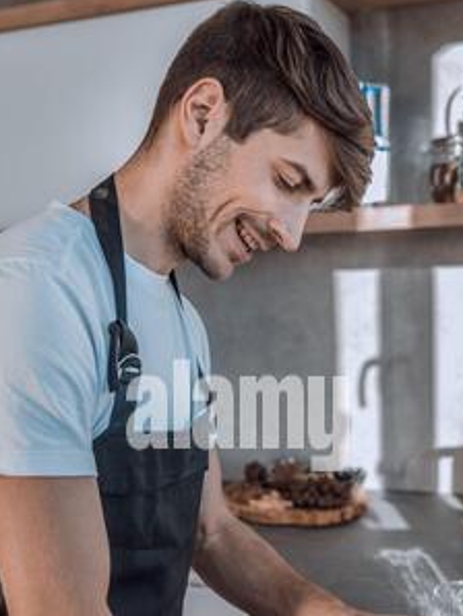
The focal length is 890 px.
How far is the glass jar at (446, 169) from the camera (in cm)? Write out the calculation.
Edge pixels: (444, 136), (444, 203)
True size: about 11.8 cm
Size in the image = 203 - 136 = 67 px
Depth = focal length * true size / size in the image = 890 * 11.8 / 67 = 156.7 cm
